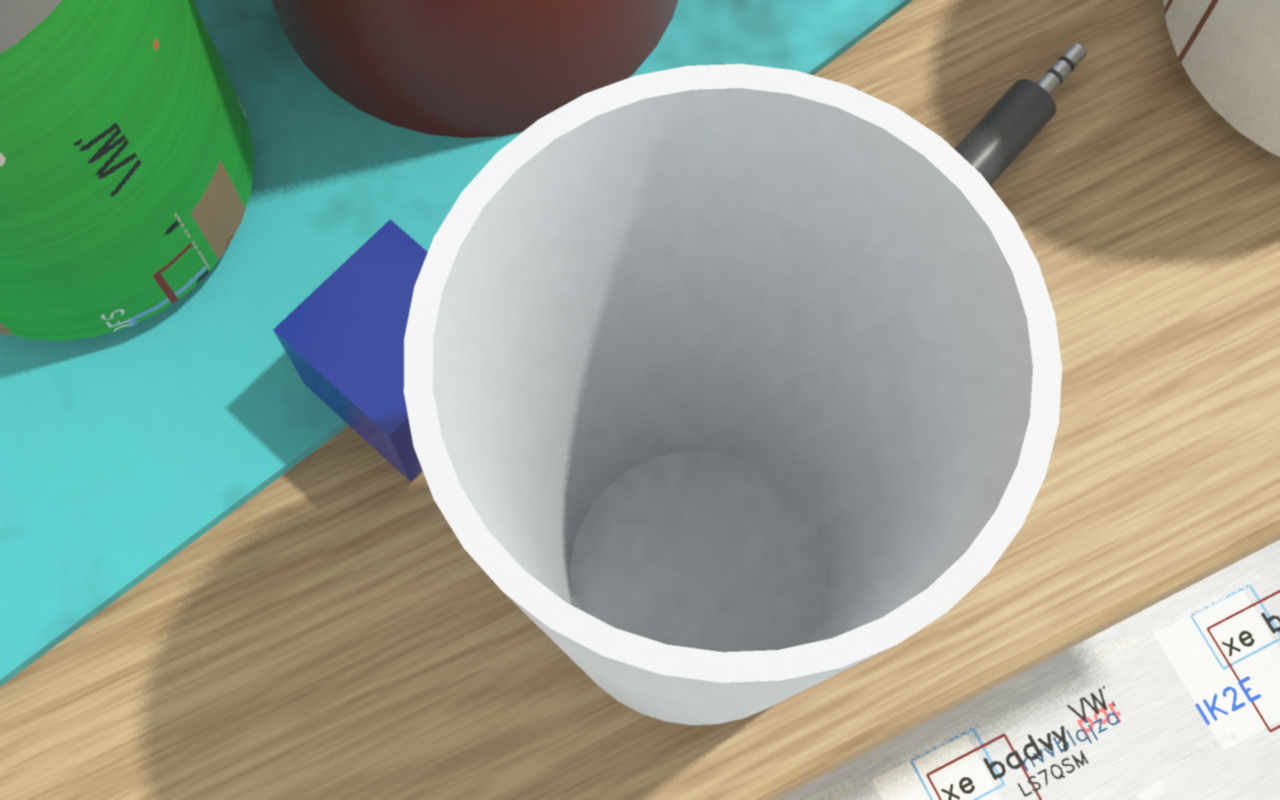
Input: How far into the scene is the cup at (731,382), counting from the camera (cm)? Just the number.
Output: 25.5
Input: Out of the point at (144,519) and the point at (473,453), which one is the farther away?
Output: point at (144,519)
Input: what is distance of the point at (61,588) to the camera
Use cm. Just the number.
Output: 27.4
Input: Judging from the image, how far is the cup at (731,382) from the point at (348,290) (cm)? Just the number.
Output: 6.3
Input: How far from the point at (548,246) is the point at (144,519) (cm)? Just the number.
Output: 11.3
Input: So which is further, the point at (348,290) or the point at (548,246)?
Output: point at (348,290)
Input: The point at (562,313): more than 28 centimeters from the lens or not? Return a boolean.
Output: False
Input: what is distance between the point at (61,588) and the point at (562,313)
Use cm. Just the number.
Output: 11.2
